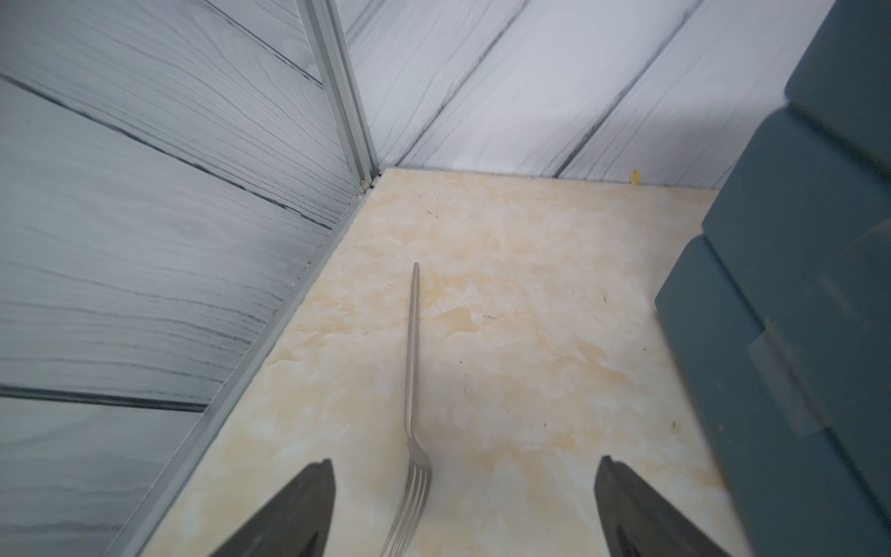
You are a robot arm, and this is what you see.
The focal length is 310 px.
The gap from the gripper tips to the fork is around 12.1 centimeters.
